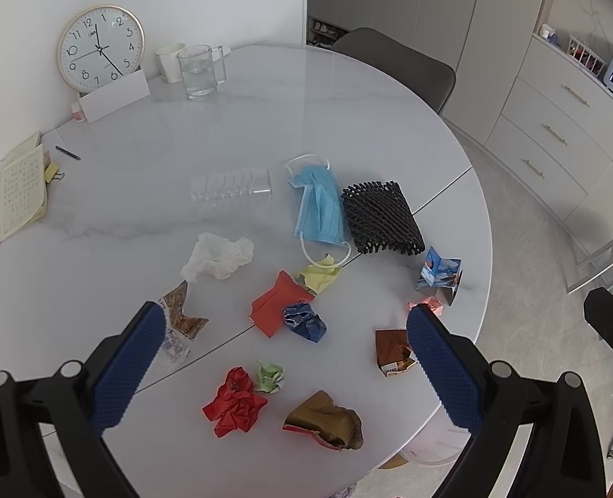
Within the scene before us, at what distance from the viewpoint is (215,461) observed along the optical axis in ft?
0.98

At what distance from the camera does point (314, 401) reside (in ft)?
1.08

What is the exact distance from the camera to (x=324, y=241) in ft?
1.45

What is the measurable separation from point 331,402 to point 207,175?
0.45m

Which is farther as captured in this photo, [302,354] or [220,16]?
[220,16]

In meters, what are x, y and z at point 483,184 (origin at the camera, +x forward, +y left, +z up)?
(1.531, -1.076, 0.368)

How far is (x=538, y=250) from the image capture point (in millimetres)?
1320

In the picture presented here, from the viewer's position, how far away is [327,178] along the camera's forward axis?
47.0 centimetres

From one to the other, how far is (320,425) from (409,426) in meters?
0.13

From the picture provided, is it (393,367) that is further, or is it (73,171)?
(73,171)

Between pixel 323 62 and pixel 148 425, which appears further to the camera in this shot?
pixel 323 62

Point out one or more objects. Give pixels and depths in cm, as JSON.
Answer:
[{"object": "brown wrapper", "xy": [325, 420], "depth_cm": 30.0}, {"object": "blue mask", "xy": [320, 203], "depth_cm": 45.0}, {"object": "round desk", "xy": [243, 107], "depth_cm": 64.7}, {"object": "red paper wad", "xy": [235, 405], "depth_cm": 29.6}]

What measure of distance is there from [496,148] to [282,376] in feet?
6.48

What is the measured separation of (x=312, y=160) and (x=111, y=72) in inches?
23.88

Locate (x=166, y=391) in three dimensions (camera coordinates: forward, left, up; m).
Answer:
(0.340, 0.187, -0.199)

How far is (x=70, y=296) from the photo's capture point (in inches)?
15.36

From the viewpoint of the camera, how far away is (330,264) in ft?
1.40

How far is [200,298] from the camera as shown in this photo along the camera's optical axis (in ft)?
1.35
